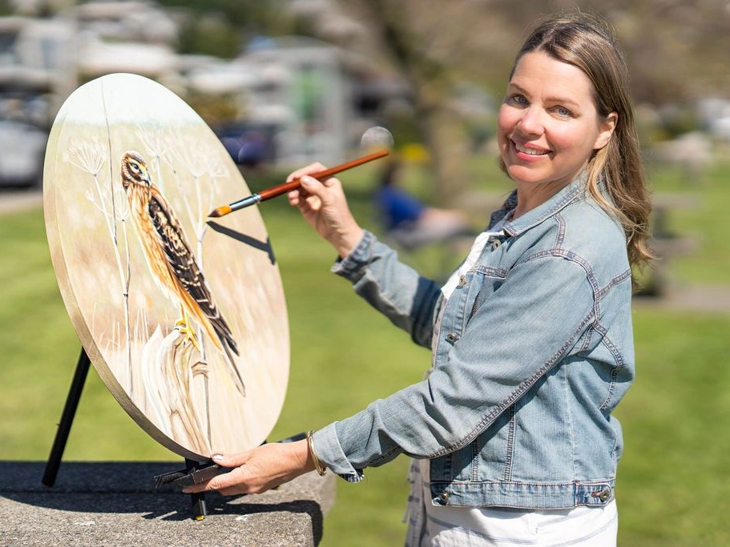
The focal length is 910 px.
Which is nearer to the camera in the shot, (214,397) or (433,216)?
(214,397)

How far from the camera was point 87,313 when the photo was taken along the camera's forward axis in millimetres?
1736

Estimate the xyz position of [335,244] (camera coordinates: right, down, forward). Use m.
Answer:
(-0.08, -0.08, 2.44)

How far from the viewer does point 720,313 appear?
8504mm

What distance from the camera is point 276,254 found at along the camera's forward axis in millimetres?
10655

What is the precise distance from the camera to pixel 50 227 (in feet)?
5.73

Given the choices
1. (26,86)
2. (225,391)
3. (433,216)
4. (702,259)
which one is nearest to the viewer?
(225,391)

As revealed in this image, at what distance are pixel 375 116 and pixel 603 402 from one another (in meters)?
45.5

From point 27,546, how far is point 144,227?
0.73m

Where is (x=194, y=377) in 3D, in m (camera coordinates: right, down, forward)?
(-0.38, 0.23, 2.01)

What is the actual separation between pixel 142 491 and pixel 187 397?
0.63 meters

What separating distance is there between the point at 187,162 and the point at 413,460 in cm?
95

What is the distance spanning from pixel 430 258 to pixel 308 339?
4.32 metres

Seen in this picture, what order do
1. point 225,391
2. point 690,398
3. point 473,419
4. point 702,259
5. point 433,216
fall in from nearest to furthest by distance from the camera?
point 473,419 → point 225,391 → point 690,398 → point 433,216 → point 702,259

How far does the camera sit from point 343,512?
4155 millimetres

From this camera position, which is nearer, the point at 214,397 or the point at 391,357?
the point at 214,397

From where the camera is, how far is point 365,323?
7.76 m

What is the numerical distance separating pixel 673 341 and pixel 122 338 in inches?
249

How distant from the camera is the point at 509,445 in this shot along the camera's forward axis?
1817 millimetres

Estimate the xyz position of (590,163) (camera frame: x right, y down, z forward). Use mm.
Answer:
(484, -235, 1946)

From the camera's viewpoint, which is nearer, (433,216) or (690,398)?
(690,398)

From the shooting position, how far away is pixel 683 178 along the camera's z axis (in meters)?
25.2

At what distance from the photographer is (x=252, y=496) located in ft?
7.64
